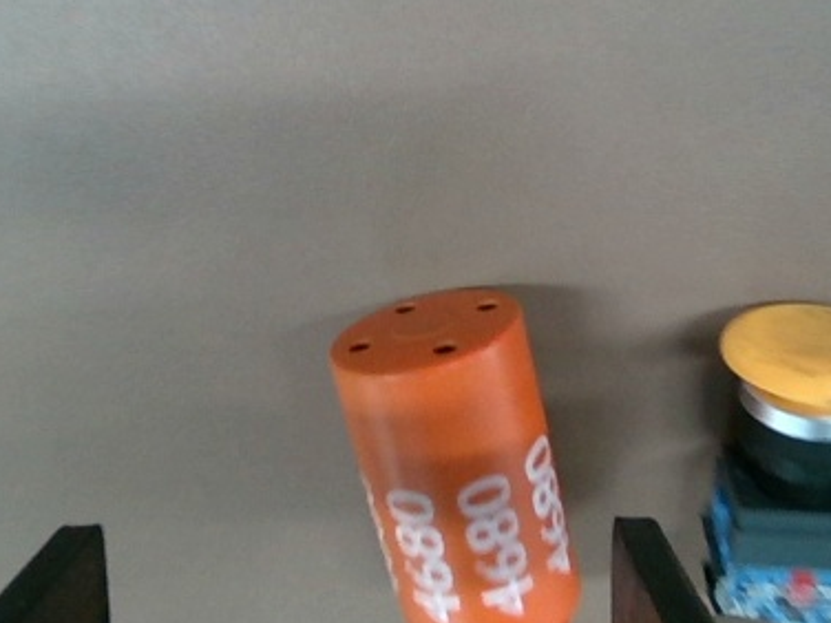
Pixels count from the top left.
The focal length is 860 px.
gap fingertips the yellow-orange button near x=810, y=473 = 9.9 cm.
